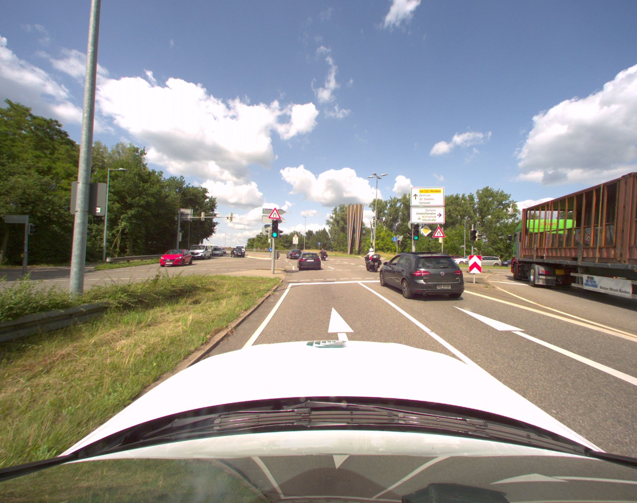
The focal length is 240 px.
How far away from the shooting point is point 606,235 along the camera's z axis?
24.3 feet

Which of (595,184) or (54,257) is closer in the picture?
(595,184)

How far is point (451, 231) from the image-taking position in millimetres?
77823

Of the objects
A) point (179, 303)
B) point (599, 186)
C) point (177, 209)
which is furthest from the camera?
point (177, 209)

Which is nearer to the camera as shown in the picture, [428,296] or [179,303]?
[179,303]

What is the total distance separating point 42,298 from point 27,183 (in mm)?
21066

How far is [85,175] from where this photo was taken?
438 cm

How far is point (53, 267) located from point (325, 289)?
21726 millimetres

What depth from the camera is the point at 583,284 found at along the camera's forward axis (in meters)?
8.32

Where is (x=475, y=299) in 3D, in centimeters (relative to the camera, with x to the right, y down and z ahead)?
(483, 145, 738)

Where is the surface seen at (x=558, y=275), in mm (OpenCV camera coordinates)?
(10307, 1022, 10199)

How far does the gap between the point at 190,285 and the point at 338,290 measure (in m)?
5.13

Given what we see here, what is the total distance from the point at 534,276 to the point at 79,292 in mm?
15974

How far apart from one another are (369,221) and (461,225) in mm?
54203

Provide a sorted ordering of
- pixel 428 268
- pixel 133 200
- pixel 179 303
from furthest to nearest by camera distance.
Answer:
pixel 133 200, pixel 428 268, pixel 179 303

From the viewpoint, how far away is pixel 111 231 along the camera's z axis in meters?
25.8

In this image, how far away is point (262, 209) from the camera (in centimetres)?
1574

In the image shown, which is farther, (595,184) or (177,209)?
(177,209)

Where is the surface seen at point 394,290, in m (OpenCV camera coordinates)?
(2.92, 1.47, 9.29)

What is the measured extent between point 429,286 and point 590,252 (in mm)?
6355

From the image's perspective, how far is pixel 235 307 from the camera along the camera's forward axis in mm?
6082

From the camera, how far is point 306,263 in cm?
1805

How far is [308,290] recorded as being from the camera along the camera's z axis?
9.52m
